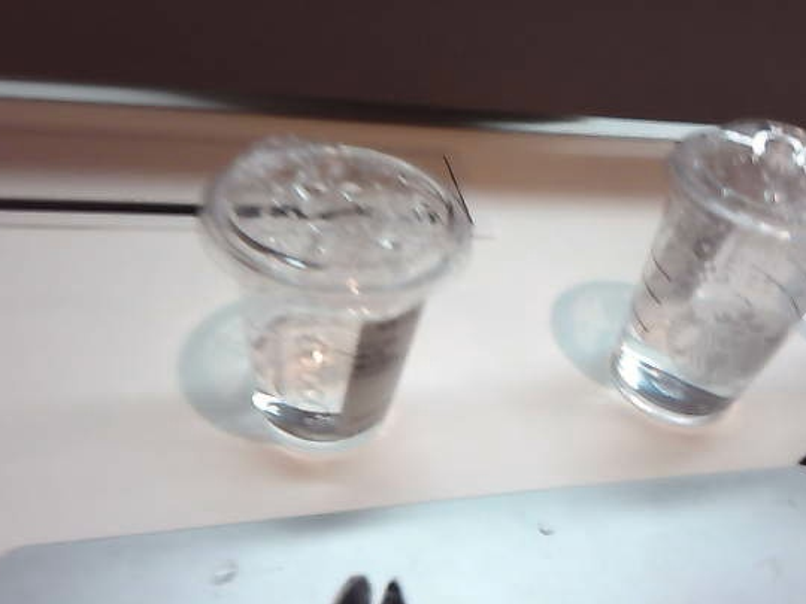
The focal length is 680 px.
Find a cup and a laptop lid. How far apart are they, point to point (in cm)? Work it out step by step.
Cup: at (332, 294), depth ≈ 22.1 cm
Laptop lid: at (430, 585), depth ≈ 23.3 cm
Offset in the image plane ≈ 10.4 cm
Depth offset = 23.3 - 22.1 = 1.2 cm
Total distance = √(offset in the image plane² + depth offset²) = √(10.4² + 1.2²) = 10.5 cm
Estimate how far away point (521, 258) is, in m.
0.431
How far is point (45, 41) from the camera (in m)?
0.445
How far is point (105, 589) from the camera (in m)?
0.213
